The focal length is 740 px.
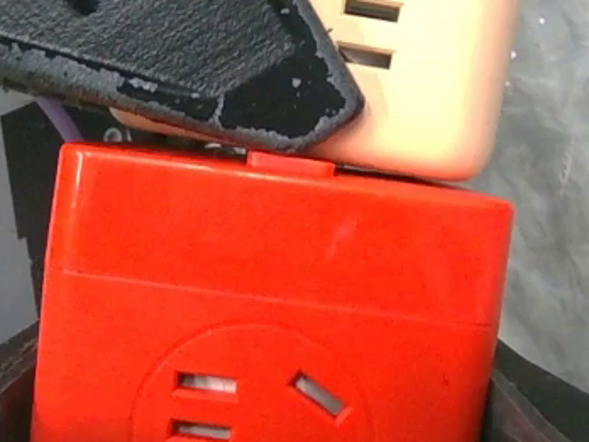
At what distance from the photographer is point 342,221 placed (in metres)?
0.093

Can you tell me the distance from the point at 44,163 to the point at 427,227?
307 millimetres

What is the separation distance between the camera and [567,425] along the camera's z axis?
83 millimetres

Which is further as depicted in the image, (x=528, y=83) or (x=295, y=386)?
(x=528, y=83)

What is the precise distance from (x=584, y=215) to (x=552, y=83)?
1.94 inches

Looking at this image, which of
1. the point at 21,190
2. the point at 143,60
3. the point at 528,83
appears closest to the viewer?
the point at 143,60

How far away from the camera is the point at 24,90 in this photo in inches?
3.56

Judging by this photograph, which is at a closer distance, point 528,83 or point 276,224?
point 276,224

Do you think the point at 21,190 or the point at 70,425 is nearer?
the point at 70,425

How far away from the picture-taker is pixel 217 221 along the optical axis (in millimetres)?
93

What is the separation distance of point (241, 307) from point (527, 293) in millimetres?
198

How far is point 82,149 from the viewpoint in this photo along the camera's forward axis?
93mm

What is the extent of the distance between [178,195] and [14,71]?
0.079 ft

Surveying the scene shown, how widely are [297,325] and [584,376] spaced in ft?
0.652

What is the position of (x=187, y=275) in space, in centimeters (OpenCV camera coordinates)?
(-1.4, 0.7, 9.3)

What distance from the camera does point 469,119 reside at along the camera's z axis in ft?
0.321

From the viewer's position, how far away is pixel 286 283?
0.093m

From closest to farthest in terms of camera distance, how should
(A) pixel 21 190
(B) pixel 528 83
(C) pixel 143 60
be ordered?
(C) pixel 143 60, (B) pixel 528 83, (A) pixel 21 190

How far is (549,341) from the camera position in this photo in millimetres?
264

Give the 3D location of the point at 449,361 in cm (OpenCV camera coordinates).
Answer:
(2.0, 1.8, 9.4)

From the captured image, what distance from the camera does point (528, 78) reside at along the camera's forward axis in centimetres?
27.0

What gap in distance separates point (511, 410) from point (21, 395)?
0.065 metres

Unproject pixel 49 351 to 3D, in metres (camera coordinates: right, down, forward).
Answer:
(-0.032, 0.017, 0.095)
